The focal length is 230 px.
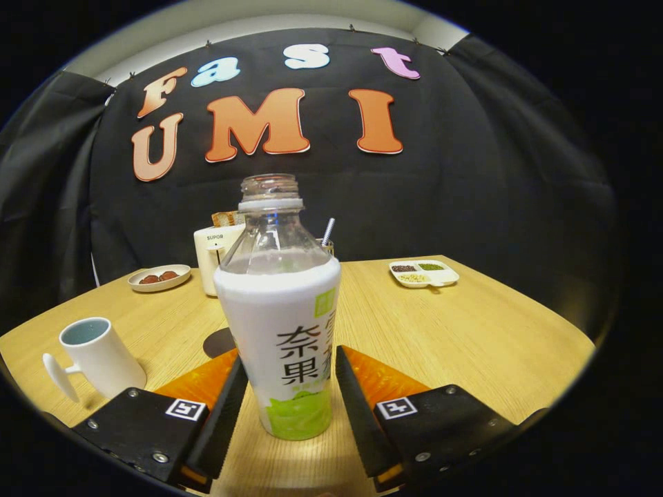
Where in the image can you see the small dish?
(160, 277)

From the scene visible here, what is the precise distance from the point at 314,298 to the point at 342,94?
31.64 inches

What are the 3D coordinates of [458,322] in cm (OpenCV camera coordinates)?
(21.2, 13.0, 30.7)

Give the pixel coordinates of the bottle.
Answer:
(280,324)

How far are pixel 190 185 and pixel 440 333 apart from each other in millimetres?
814

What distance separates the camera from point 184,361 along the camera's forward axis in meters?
0.212

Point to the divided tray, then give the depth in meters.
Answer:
(425, 273), 0.476 meters

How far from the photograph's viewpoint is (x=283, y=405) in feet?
0.333

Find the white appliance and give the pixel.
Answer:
(213, 257)

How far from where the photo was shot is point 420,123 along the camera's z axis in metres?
0.636

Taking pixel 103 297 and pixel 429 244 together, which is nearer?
pixel 103 297

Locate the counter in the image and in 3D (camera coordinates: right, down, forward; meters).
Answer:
(467,339), at (0.207, 0.146, 0.263)

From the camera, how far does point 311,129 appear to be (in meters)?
0.609

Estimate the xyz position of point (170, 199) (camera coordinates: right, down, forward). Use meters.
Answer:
(-0.556, -0.211, 0.637)

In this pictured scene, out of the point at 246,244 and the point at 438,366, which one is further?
the point at 438,366

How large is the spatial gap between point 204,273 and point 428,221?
67.4cm

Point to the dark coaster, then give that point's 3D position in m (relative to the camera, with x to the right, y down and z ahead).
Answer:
(220,342), at (-0.150, 0.151, 0.263)

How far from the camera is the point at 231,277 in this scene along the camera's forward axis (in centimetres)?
8.5

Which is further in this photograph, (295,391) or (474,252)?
(474,252)

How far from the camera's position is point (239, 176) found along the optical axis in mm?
624

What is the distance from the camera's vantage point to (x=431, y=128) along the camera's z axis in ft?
2.105

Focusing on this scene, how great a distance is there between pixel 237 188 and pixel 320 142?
302 millimetres

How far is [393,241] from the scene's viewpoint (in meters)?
0.707
